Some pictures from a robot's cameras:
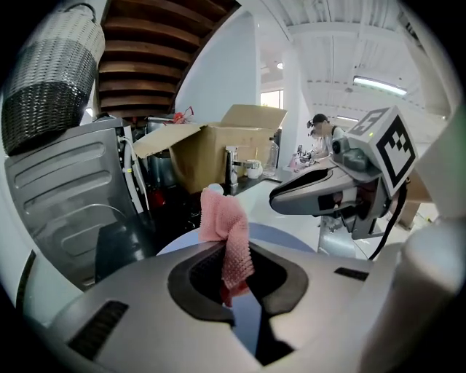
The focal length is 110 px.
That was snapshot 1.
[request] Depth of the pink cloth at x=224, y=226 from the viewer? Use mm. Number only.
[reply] 101
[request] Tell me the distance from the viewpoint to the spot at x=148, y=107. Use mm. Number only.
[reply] 1357
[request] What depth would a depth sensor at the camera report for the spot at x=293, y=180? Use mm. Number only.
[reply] 156
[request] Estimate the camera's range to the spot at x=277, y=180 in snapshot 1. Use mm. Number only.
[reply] 583
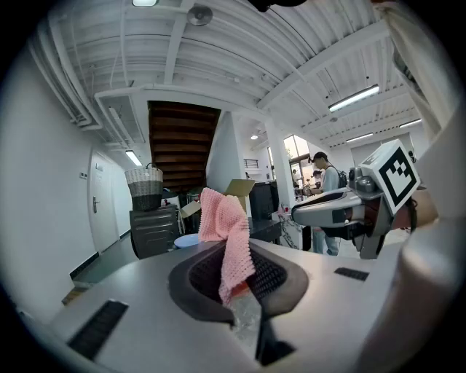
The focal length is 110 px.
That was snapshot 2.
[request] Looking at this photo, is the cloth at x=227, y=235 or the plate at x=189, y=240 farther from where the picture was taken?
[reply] plate
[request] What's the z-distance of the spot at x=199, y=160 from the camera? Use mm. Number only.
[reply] 2540
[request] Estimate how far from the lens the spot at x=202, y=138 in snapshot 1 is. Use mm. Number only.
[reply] 414
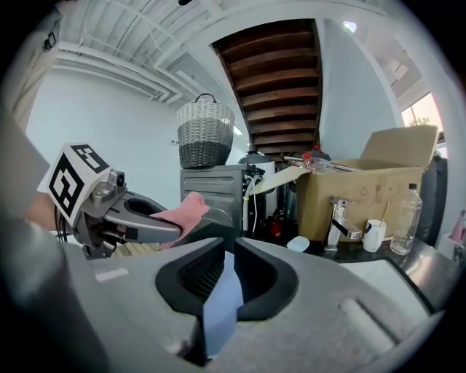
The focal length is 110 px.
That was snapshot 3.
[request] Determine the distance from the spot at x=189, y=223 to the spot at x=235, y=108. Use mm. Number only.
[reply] 2792
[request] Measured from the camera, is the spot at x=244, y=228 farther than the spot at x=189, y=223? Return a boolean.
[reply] true
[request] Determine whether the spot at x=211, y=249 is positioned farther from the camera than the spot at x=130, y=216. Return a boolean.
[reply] false
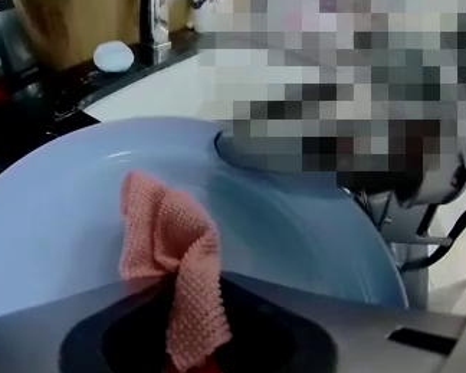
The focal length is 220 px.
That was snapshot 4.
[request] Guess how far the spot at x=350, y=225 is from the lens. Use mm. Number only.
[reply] 135
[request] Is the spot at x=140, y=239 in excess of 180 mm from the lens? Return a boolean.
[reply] false
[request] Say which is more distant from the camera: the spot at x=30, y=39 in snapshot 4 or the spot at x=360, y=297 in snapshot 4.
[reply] spot at x=30, y=39 in snapshot 4
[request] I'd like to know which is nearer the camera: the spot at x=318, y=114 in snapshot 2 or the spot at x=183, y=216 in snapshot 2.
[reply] spot at x=183, y=216 in snapshot 2
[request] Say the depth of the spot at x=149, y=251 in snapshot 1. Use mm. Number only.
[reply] 161
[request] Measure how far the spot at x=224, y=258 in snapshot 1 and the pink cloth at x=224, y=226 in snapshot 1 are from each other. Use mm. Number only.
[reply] 29
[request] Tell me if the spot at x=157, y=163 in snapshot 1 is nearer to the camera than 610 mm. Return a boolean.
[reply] false
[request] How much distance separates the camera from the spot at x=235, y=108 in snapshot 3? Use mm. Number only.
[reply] 2260
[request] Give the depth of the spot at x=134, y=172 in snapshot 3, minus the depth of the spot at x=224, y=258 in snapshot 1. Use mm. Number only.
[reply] 1319
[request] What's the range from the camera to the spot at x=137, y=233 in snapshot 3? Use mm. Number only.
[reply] 103
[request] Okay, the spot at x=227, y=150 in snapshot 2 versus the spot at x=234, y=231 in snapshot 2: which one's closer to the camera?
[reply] spot at x=234, y=231 in snapshot 2
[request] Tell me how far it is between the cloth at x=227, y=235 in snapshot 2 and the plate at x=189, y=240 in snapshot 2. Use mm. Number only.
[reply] 895
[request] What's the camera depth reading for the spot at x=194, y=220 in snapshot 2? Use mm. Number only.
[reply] 1974
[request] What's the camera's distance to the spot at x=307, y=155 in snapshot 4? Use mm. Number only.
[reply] 117
